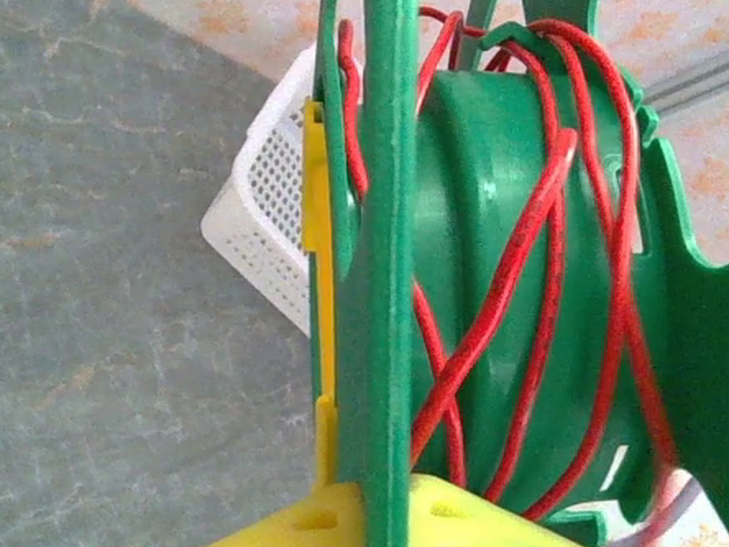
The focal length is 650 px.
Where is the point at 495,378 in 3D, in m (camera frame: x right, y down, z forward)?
(0.024, 0.020, 0.119)

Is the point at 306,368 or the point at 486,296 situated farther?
the point at 306,368

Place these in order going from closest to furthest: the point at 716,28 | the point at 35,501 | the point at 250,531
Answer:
the point at 250,531 → the point at 35,501 → the point at 716,28

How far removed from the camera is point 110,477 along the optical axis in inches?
17.69

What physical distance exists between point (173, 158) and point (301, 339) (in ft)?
0.674

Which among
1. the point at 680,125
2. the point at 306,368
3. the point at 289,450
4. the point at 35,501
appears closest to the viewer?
the point at 35,501

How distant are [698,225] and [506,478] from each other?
0.781 meters

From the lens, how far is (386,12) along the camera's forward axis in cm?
5.4

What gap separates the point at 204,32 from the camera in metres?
0.646

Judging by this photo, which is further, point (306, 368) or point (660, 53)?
point (660, 53)

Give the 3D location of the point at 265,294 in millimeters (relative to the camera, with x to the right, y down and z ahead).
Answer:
(-91, 20, 603)

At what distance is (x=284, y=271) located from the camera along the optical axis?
1.807 feet

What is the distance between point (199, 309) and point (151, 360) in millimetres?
66

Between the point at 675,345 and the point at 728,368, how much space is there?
0.047 feet

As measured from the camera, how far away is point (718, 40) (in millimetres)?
754

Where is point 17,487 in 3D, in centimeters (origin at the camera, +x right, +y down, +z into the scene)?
(-21.3, 13.1, 40.3)

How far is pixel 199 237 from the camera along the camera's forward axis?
57.4 centimetres

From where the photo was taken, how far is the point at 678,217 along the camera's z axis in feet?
0.421

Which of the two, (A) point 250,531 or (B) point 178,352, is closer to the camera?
(A) point 250,531

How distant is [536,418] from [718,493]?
0.036 meters

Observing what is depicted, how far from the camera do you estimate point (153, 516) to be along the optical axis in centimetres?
46.4

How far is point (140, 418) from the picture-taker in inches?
18.83

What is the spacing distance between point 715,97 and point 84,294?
0.767m
